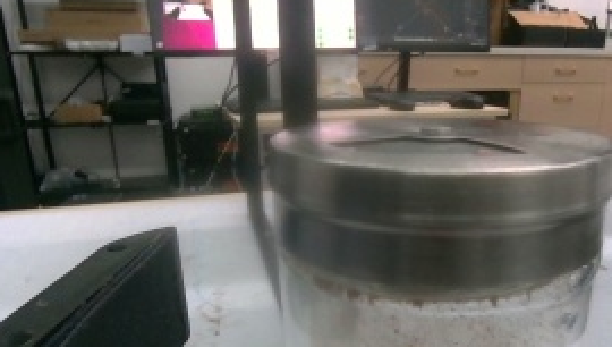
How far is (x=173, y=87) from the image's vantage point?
10.134ft

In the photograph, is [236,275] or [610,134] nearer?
[236,275]

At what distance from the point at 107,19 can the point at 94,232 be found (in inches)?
105.84

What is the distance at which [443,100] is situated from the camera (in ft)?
4.998

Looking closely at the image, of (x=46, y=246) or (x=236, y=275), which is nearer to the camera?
(x=236, y=275)

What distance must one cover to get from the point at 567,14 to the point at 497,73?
64.3cm

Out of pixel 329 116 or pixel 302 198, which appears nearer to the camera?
pixel 302 198

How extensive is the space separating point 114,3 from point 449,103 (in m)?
2.007

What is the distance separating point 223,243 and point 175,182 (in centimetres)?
267.4

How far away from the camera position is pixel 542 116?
2.693 m

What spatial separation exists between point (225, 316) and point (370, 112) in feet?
3.962

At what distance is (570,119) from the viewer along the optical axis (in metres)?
2.709

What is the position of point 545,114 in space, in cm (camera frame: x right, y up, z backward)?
(136.1, 34.0, -269.2)

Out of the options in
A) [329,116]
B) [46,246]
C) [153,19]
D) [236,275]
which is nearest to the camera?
[236,275]

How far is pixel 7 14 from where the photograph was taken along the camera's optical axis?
2891 millimetres

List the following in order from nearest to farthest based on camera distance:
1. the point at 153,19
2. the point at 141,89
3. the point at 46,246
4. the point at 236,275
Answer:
1. the point at 236,275
2. the point at 46,246
3. the point at 153,19
4. the point at 141,89

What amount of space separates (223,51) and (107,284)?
58.99 inches

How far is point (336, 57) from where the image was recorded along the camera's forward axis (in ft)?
5.342

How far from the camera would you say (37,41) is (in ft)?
9.111

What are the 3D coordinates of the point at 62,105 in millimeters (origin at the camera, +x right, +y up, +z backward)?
(-1286, 355, -2841)

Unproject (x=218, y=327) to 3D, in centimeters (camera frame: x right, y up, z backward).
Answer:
(-3.7, -6.7, -21.6)

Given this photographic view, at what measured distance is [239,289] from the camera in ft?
0.824

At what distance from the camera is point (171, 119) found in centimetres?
287.4
